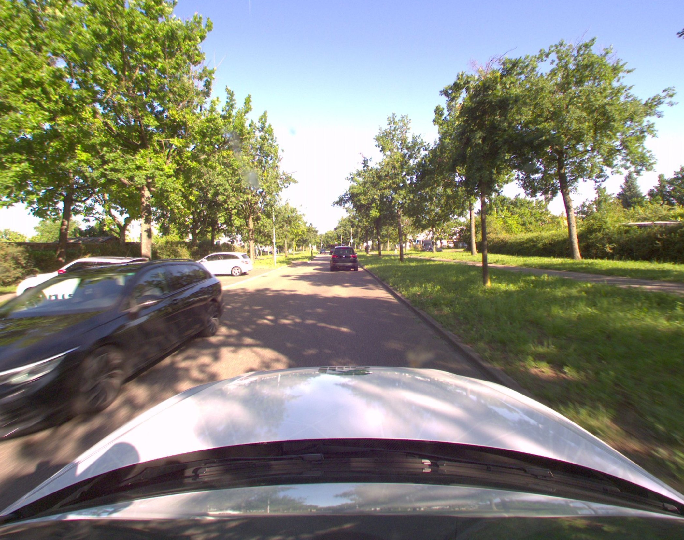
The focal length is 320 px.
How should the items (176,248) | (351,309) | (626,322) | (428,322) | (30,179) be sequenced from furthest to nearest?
(176,248) → (30,179) → (351,309) → (428,322) → (626,322)

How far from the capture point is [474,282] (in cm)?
1023

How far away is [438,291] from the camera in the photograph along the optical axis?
8.62m

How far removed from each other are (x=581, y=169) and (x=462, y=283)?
10924 mm

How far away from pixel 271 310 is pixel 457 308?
4.50 metres

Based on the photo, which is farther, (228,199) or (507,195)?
(507,195)

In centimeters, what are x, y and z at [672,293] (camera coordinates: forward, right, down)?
(646, 662, 46)

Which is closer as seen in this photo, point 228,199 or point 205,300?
point 205,300

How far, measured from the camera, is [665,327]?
4790mm

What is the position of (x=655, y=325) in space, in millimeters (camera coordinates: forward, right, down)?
(4910, 4740, 815)

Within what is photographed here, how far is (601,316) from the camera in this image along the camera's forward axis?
5439 millimetres

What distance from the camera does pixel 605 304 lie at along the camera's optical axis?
6076mm

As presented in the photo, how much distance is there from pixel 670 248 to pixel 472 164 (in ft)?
48.5

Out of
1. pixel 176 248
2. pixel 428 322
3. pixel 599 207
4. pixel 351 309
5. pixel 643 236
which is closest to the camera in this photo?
pixel 428 322

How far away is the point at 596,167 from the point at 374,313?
14.0 meters

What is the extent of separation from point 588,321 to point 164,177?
12042mm

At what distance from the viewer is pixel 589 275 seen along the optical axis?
36.6 ft

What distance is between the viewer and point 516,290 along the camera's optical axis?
8567 millimetres

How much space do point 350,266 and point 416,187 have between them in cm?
650

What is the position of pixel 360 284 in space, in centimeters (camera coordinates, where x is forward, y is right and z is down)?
(1335, 76, 61)

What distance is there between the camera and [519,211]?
176 ft

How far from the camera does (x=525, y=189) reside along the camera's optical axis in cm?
1963

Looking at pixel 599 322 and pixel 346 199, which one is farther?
pixel 346 199
